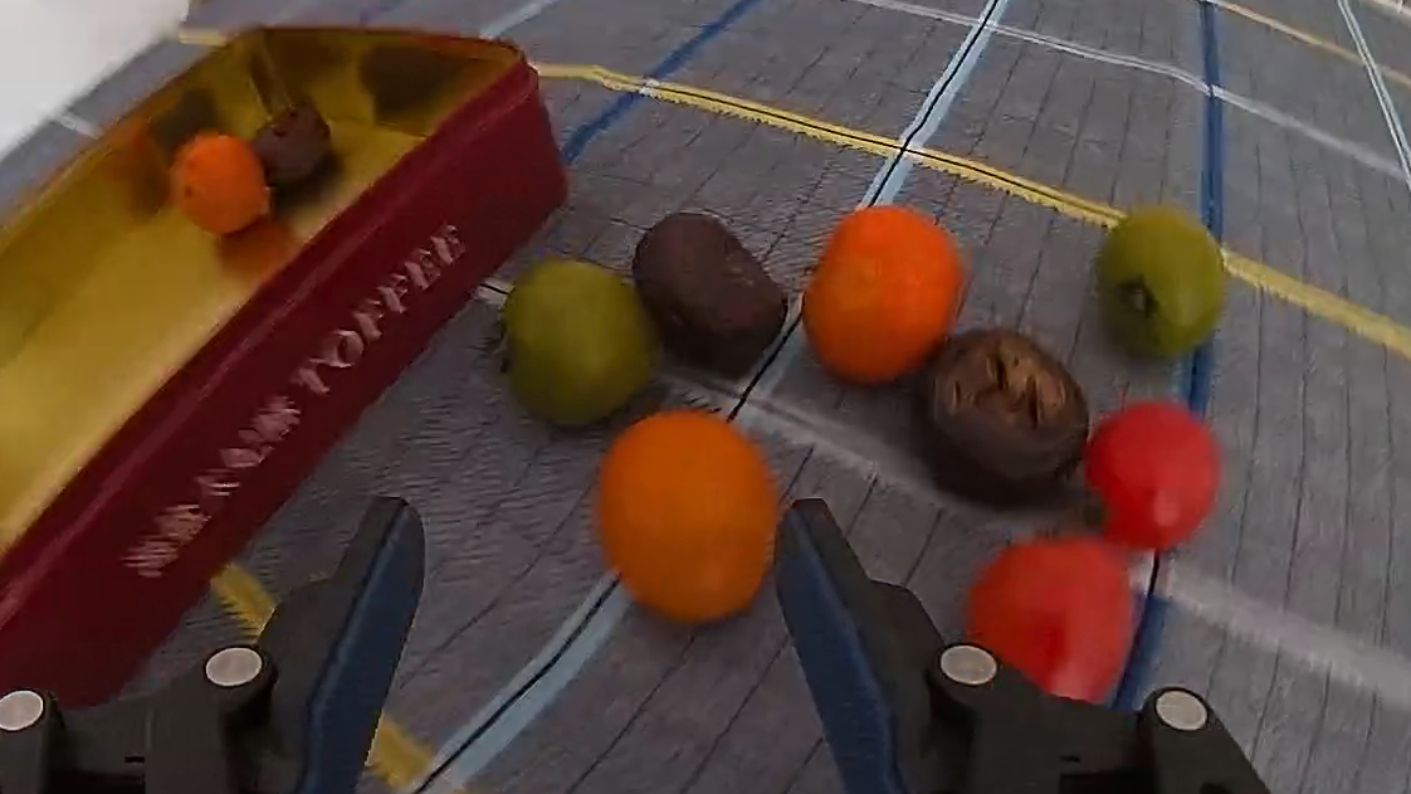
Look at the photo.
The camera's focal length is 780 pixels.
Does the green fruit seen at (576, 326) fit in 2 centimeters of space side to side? no
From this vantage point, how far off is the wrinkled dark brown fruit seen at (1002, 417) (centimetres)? 14 centimeters
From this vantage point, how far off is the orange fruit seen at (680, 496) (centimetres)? 13 centimeters
